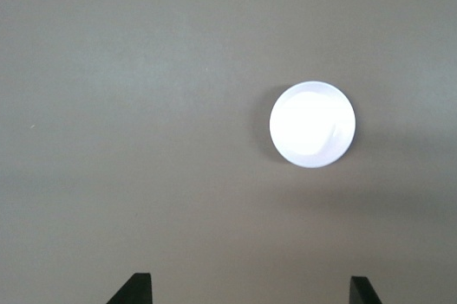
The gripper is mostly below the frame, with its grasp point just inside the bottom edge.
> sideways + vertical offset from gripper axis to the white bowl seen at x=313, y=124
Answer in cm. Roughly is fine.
Right 7 centimetres / up 10 centimetres.
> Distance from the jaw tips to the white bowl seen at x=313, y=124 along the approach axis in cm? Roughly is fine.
35 centimetres.
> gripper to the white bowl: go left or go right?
Right.
